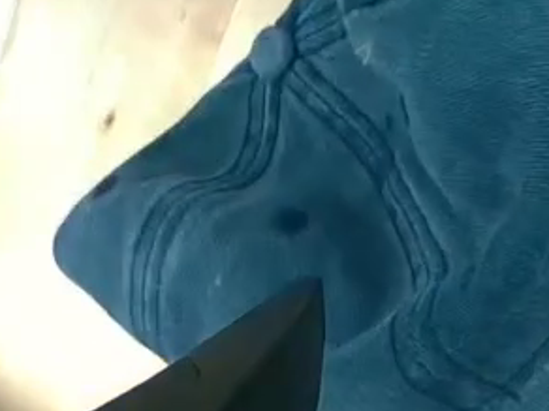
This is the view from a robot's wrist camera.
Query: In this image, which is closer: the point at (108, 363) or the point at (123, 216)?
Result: The point at (123, 216).
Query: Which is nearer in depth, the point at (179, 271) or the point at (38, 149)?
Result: The point at (179, 271).
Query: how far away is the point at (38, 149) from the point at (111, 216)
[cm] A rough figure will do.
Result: 9 cm.
